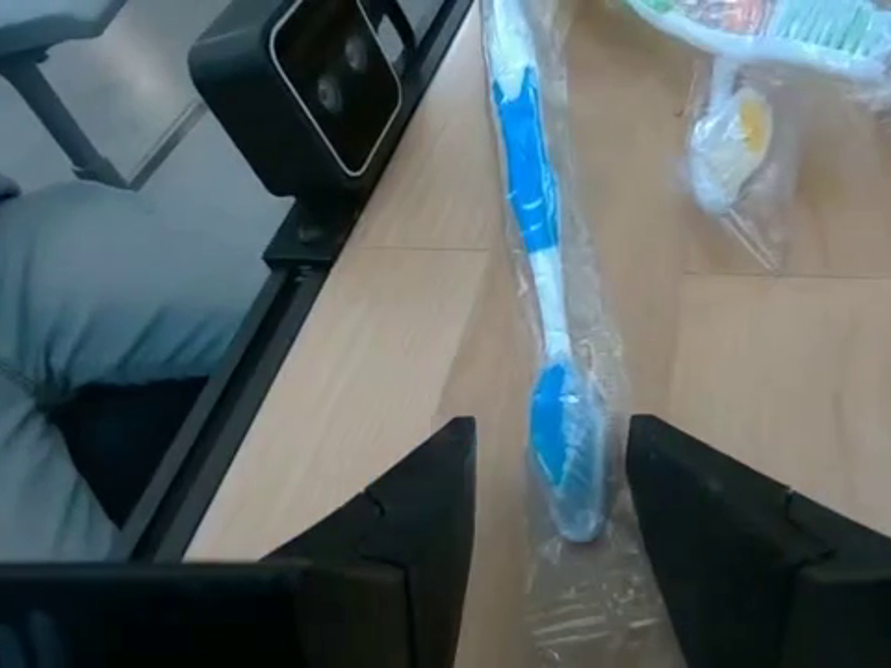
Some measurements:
Depth of the blue handle @ <537, 206> from the viewer? Round it. Use a full sentence.

In this image, the depth of the blue handle @ <537, 206> is roughly 15cm.

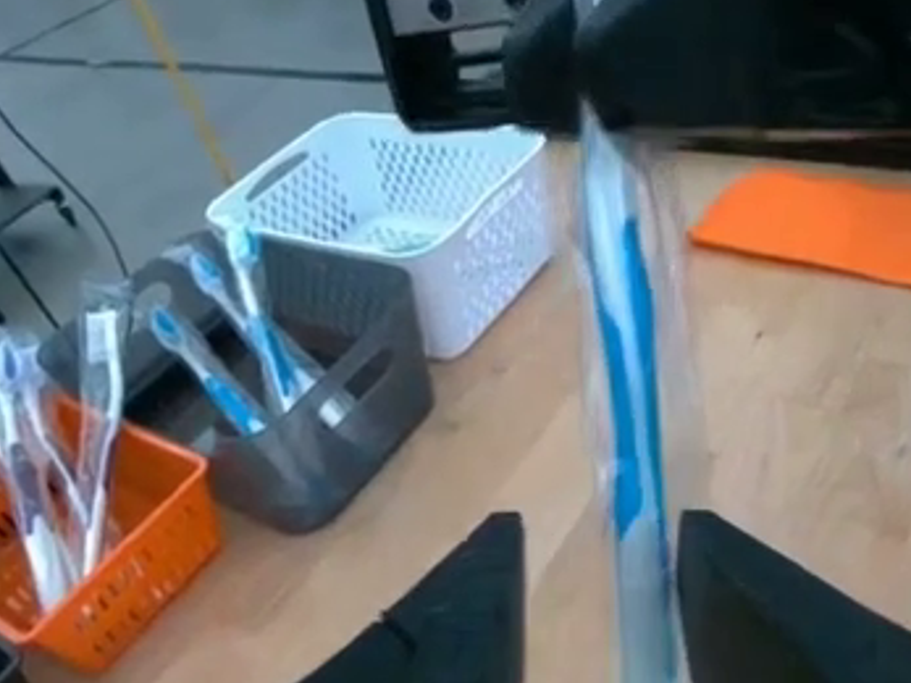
Depth of the blue toothbrush @ <626, 411> from the viewer? Round it. Use a full sentence.

In this image, the depth of the blue toothbrush @ <626, 411> is roughly 11cm.

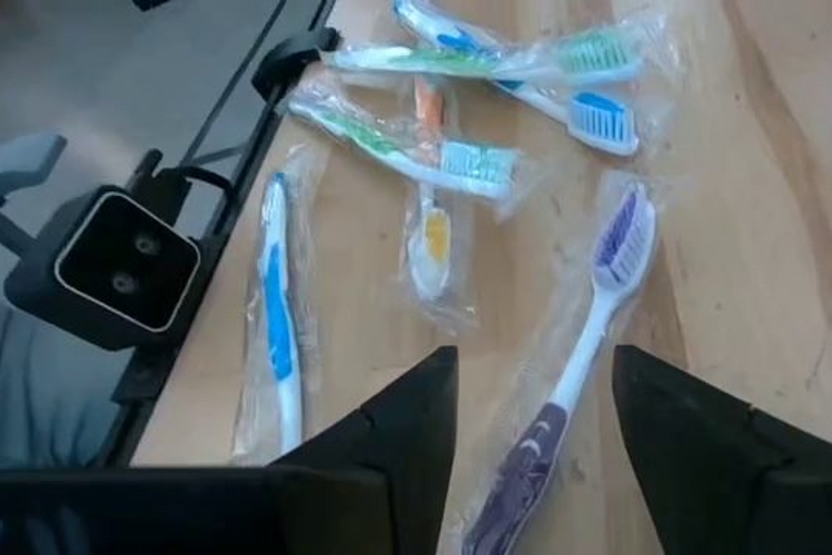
Depth of the purple toothbrush @ <590, 333> from the viewer? Round it. Use a full sentence.

In this image, the depth of the purple toothbrush @ <590, 333> is roughly 14cm.

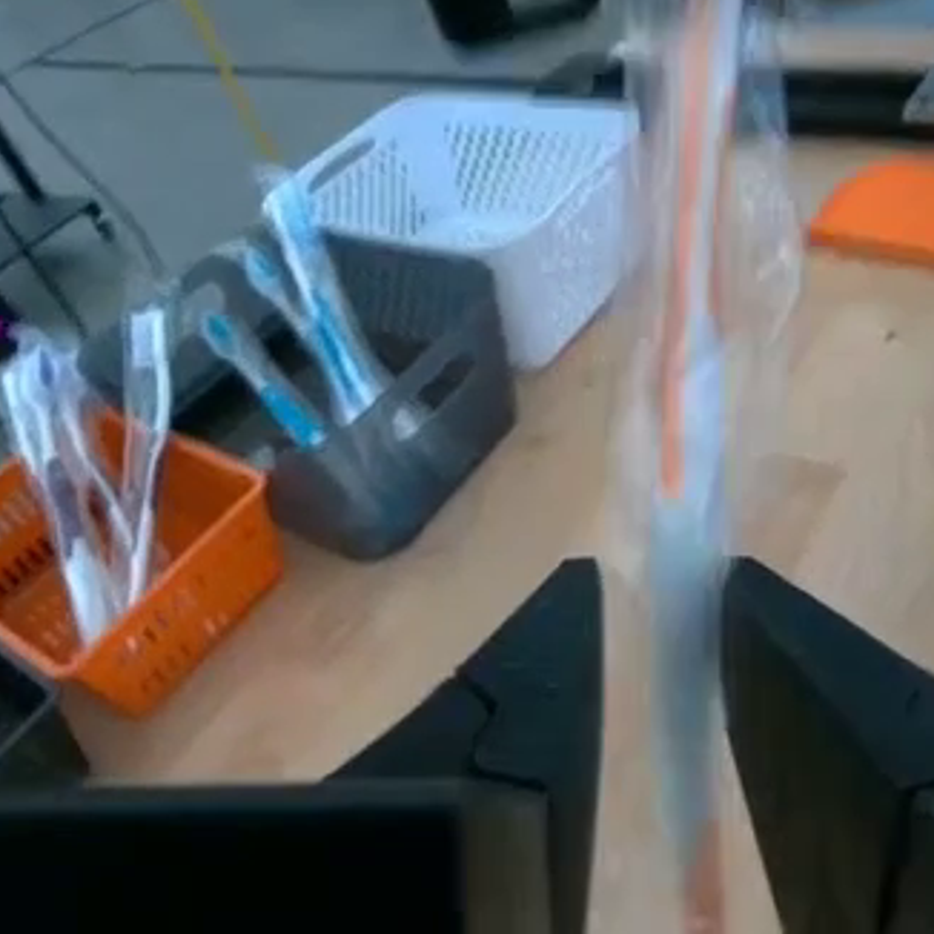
Depth of the orange-handled toothbrush @ <680, 247> from the viewer? Round it. Use a full sentence.

In this image, the depth of the orange-handled toothbrush @ <680, 247> is roughly 11cm.

